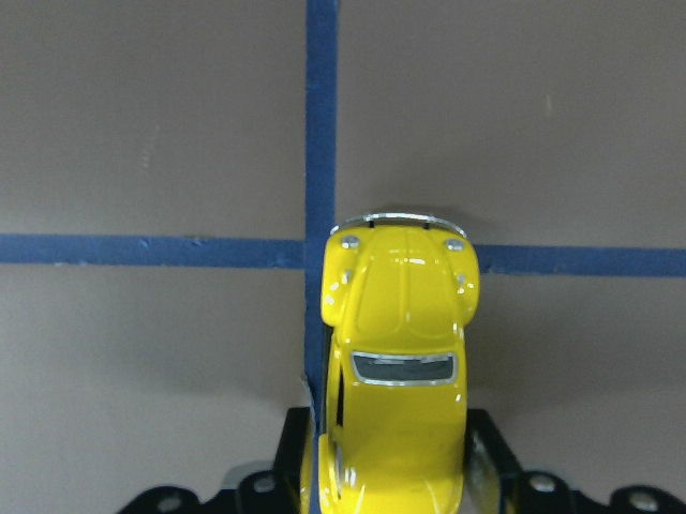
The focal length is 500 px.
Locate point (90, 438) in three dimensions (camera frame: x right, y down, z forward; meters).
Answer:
(-0.090, 0.064, 0.173)

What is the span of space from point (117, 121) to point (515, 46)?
0.426ft

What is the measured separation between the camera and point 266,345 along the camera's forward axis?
0.559 feet

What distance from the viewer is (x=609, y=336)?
0.173m

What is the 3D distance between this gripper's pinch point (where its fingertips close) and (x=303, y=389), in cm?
3.2

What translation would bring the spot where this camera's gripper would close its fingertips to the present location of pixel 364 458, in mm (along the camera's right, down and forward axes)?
(-7, -4, -27)

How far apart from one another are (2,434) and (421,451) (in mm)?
146

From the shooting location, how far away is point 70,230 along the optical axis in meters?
0.163

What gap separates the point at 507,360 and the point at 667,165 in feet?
0.277

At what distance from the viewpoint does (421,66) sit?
0.522 ft

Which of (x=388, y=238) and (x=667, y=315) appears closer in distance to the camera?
(x=388, y=238)

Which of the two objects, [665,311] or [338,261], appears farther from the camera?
[665,311]

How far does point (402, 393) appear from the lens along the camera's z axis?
13.1 cm

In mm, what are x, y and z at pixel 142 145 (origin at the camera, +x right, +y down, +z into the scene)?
(-67, -36, 160)

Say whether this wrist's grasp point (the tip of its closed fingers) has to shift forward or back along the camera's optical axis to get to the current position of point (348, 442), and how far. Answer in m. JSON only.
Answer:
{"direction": "back", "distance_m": 0.027}

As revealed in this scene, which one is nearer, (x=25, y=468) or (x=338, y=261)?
(x=338, y=261)

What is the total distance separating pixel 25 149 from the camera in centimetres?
16.0

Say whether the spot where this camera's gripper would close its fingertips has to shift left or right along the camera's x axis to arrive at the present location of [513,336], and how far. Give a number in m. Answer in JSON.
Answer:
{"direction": "right", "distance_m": 0.046}

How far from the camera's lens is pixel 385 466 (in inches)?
5.27

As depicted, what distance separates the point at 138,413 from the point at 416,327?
105 mm

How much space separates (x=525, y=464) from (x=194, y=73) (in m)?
0.176

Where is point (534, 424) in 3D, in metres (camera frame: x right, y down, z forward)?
(0.066, 0.060, 0.176)

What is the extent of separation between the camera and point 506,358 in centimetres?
17.3

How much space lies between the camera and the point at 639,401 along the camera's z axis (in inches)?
6.93

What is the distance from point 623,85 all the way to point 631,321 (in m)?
0.080
